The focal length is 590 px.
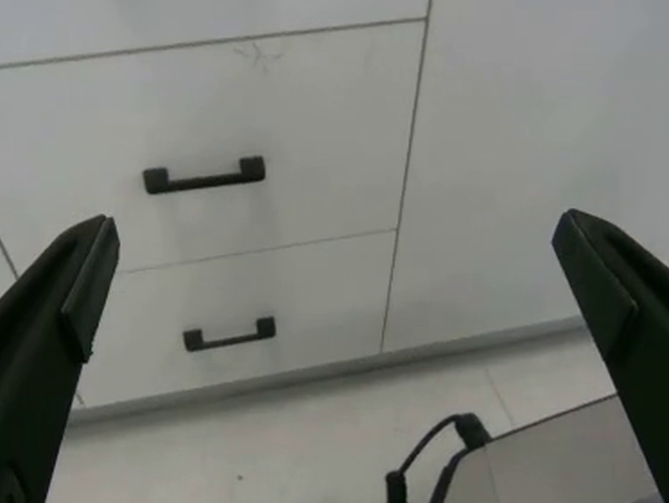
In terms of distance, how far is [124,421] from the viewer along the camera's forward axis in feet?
2.407

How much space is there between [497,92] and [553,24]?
0.220 ft

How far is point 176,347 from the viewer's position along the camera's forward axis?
2.092 feet

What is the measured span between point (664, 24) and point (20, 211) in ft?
1.887

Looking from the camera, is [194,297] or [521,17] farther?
[194,297]

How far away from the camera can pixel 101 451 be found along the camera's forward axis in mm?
710

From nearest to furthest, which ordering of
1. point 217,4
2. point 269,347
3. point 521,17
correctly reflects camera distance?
point 217,4
point 521,17
point 269,347

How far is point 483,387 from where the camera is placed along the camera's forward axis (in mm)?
823

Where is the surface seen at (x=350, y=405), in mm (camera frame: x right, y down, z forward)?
(19, 203, 774)

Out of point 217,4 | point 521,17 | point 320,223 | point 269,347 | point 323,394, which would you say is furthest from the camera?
point 323,394

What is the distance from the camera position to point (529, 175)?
2.019 feet

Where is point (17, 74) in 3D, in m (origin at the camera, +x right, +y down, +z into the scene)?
(-0.224, -0.124, 0.404)

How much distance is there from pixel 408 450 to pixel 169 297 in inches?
14.69

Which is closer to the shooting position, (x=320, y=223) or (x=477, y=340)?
(x=320, y=223)

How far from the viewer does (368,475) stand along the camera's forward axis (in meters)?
0.730

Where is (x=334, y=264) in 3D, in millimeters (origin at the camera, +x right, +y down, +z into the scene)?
(-2, 15, 619)

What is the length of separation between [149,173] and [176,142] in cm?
3.4

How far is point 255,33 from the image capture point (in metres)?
0.435

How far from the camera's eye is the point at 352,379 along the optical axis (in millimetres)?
793

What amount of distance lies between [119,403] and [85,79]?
43.9 centimetres

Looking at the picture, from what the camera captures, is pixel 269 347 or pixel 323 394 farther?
pixel 323 394

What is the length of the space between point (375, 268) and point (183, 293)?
0.204m

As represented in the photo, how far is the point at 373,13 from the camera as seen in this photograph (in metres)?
0.451
